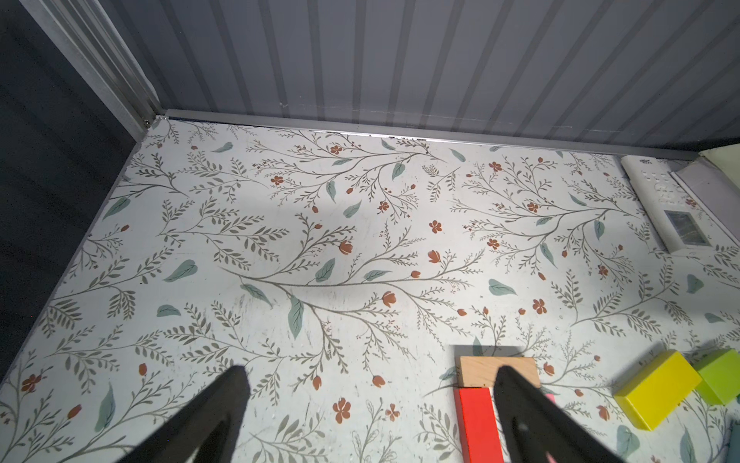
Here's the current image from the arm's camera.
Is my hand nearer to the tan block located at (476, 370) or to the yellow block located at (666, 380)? the tan block
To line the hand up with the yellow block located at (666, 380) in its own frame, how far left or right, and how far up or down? right: 29.3 cm / down: 15.0 cm
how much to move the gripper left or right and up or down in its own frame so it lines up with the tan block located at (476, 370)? right: 10.1 cm / down: 13.2 cm
